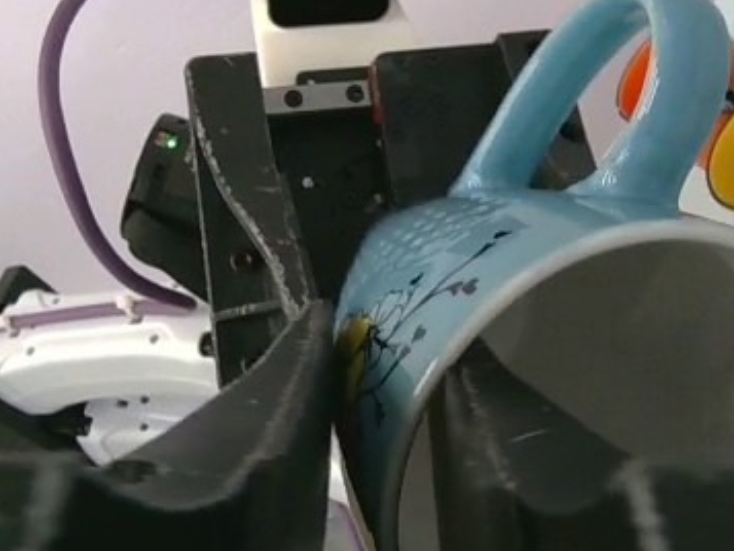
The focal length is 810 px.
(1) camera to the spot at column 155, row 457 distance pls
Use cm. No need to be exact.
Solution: 8cm.
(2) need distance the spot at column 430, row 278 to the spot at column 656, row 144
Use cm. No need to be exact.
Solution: 4cm.
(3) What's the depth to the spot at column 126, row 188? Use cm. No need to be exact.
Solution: 75cm.
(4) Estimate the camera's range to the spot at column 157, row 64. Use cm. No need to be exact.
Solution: 70cm.
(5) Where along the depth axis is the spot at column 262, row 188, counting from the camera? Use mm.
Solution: 208mm.
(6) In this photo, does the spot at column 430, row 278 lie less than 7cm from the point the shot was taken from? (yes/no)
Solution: No.
